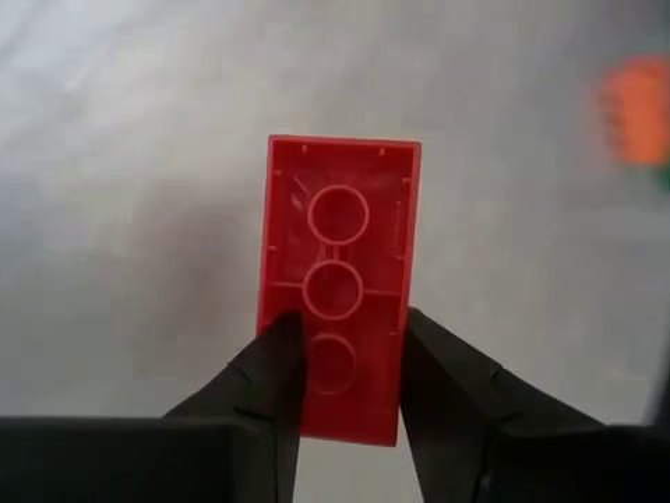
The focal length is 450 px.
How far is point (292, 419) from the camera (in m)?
0.083
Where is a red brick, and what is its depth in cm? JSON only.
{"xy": [338, 281], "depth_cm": 9.8}
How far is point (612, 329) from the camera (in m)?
0.334
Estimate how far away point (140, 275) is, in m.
0.133
